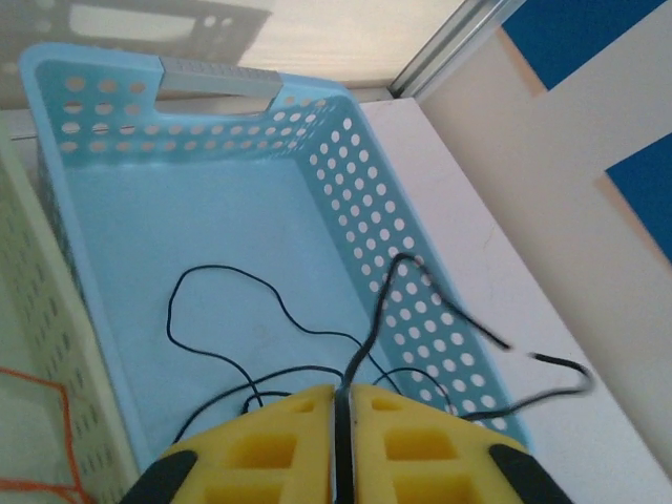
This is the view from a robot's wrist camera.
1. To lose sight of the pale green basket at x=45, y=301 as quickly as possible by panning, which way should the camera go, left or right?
right
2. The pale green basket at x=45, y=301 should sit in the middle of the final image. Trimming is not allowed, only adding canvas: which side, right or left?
left
